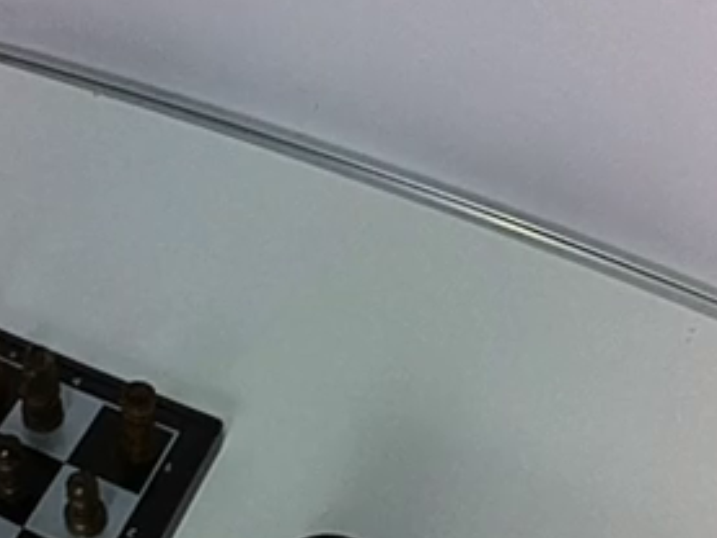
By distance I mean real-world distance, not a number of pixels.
distance point <700, 324> to point <674, 47> ... 15.0 cm
distance point <451, 523> to point <376, 283> ... 13.8 cm
distance point <47, 270> to point <304, 394> ... 13.9 cm
point <674, 47> depth value ... 44.1 cm
point <304, 394> depth value ... 38.1 cm
deeper object, point <451, 523> vs point <700, 324> ... point <700, 324>
far object point <692, 221> vs point <47, 270> ... point <692, 221>
